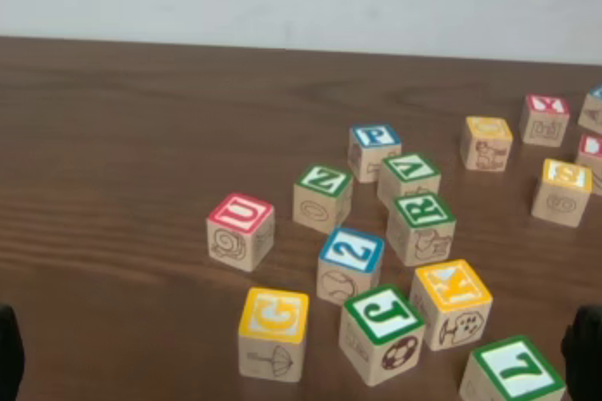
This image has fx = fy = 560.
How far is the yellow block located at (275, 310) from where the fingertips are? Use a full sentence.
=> The straight-line distance between the gripper tips and the yellow block located at (275, 310) is 7.1 in.
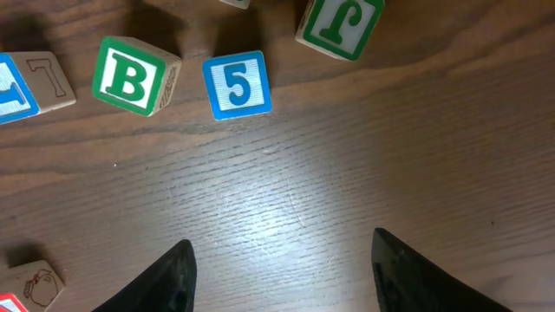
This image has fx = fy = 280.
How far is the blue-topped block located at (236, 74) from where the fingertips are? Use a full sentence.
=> The straight-line distance between the gripper tips and the blue-topped block located at (236, 74) is 3.4 in.
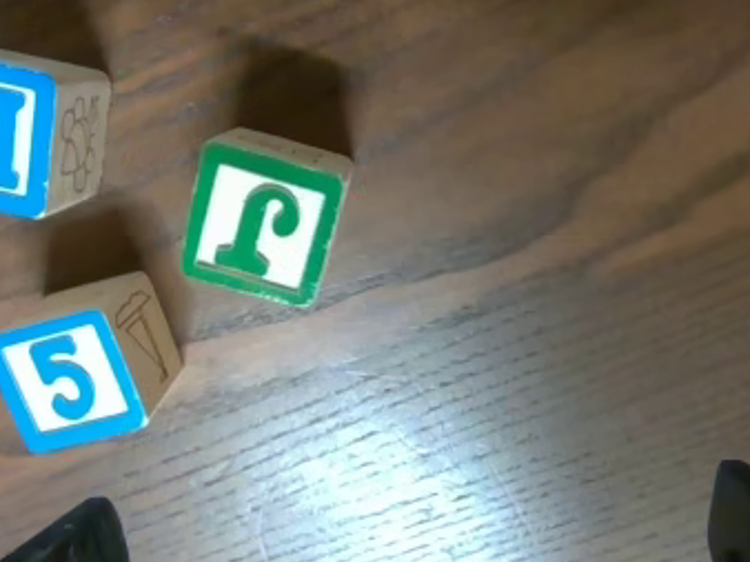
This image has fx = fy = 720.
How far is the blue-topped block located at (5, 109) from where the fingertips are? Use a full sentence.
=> The straight-line distance between the gripper tips and the blue-topped block located at (5, 109) is 4.5 in.
